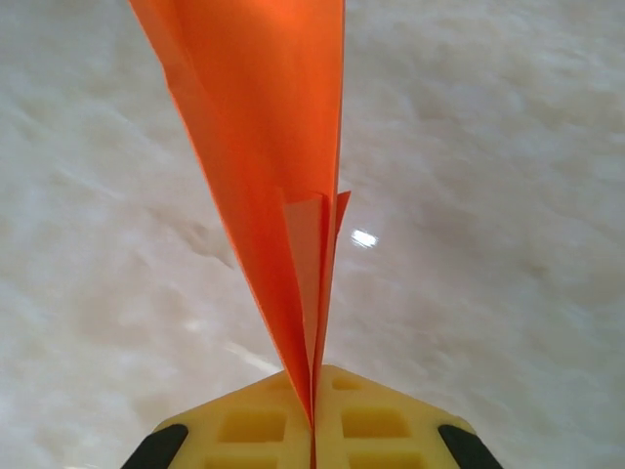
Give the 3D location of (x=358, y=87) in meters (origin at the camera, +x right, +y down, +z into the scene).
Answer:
(0.038, -0.126, 0.319)

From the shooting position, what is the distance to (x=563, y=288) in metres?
0.251

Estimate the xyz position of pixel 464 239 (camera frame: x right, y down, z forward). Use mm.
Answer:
(105, 1, 266)

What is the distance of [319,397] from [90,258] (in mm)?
253

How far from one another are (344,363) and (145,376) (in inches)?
4.91

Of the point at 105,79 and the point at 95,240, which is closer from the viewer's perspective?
the point at 95,240

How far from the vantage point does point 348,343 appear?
242mm

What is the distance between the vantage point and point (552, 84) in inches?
12.38

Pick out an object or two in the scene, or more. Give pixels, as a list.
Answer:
- paper plane [263, 148]

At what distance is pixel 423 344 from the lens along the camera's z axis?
0.240m

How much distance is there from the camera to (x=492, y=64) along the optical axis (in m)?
0.324

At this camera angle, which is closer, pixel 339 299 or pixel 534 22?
pixel 339 299

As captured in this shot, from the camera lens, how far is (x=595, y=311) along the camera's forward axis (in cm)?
24.4

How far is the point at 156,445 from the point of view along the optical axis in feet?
0.194

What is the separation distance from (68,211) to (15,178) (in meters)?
0.059

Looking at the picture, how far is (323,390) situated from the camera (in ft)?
0.251

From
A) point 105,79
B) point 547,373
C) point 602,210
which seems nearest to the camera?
point 547,373

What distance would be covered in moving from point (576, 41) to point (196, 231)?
1.177 ft
